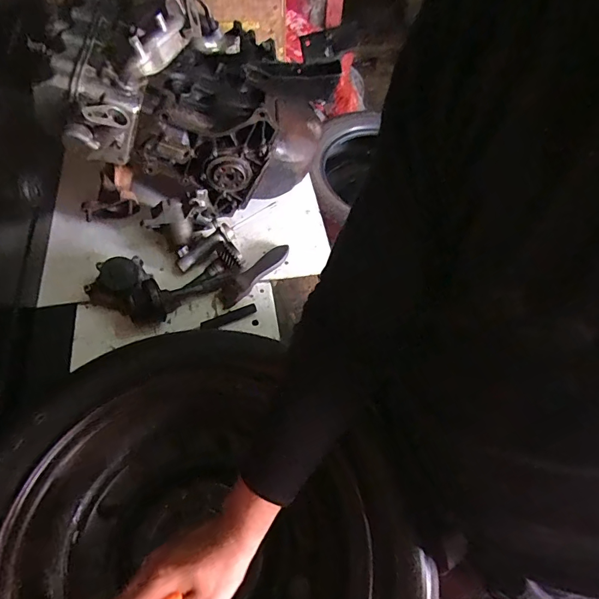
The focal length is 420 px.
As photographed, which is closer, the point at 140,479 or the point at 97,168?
the point at 140,479

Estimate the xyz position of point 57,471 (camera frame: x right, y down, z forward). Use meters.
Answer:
(-0.275, 0.195, 0.476)

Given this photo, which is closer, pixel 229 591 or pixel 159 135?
pixel 229 591

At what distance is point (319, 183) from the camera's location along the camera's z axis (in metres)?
1.085

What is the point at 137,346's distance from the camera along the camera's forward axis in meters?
0.566

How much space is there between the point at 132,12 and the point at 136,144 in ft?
0.750

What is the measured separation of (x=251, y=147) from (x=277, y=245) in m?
0.212

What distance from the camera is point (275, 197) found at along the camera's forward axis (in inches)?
34.95

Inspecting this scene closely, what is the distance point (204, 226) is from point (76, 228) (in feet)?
0.846

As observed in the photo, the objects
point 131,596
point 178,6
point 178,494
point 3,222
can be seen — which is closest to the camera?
point 131,596

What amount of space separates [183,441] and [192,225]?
17.02 inches

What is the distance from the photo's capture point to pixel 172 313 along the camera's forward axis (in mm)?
777

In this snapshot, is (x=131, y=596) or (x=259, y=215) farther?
(x=259, y=215)

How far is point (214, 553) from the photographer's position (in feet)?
1.315

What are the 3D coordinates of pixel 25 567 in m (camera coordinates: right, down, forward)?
(-0.298, 0.291, 0.454)

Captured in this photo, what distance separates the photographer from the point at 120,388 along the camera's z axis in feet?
1.696

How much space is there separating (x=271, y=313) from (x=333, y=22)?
1.959 meters

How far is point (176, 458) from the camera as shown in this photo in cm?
58.6

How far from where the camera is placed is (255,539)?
1.376ft

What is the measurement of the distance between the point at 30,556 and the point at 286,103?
0.770m

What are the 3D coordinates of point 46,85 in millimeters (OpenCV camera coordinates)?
(-371, -314, 614)

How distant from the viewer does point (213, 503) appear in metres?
0.553

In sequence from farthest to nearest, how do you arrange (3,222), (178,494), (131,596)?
(3,222) → (178,494) → (131,596)
